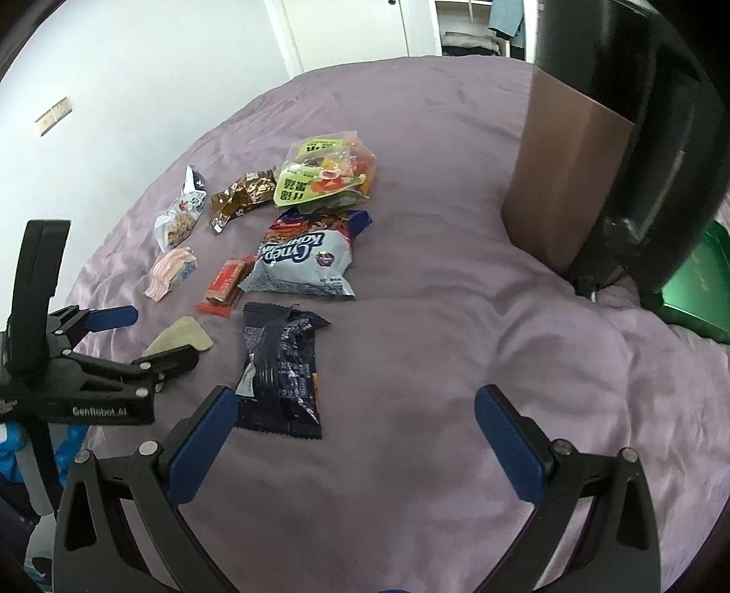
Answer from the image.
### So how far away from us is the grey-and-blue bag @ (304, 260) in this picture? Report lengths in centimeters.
17.0 centimeters

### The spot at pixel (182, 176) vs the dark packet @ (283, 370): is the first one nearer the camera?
no

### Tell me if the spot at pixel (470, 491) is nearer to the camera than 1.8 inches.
no

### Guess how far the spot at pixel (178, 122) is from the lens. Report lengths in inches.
34.3 inches

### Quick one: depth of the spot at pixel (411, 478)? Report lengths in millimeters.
113 millimeters

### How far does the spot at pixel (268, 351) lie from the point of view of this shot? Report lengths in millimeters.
138 millimeters

